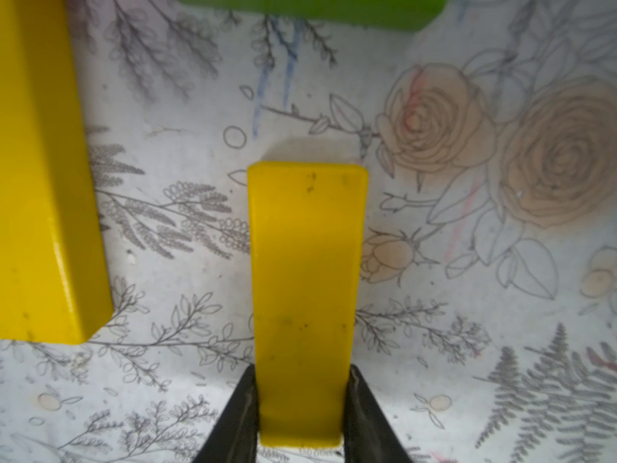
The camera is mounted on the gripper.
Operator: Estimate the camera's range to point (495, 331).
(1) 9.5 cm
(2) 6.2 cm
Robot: (1) 9.5 cm
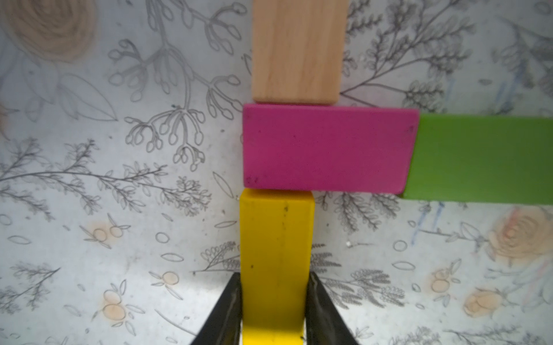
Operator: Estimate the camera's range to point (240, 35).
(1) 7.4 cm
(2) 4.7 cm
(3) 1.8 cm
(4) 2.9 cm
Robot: (1) 7.4 cm
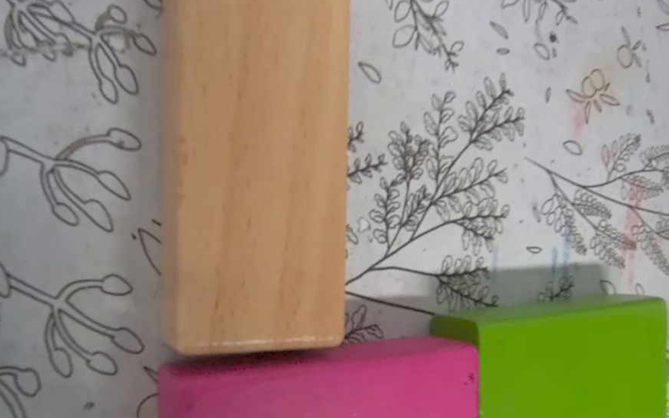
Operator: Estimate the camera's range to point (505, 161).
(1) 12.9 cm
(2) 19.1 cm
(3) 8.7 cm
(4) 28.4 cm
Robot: (1) 12.9 cm
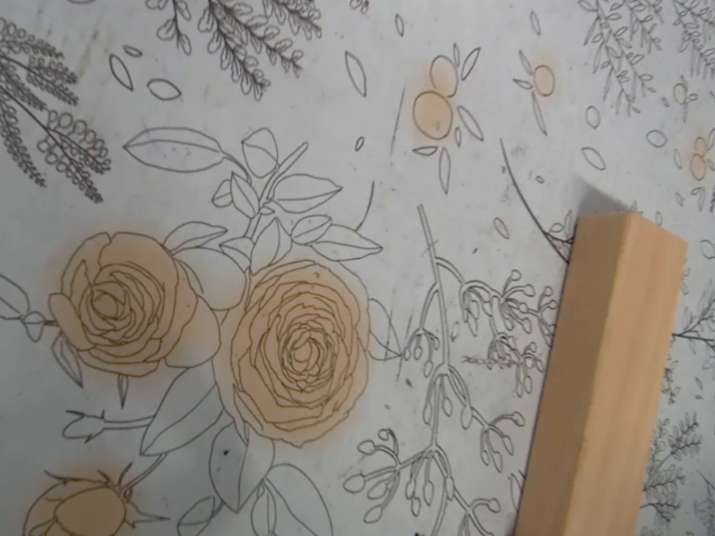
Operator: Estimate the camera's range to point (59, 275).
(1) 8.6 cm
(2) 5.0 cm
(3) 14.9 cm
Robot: (1) 8.6 cm
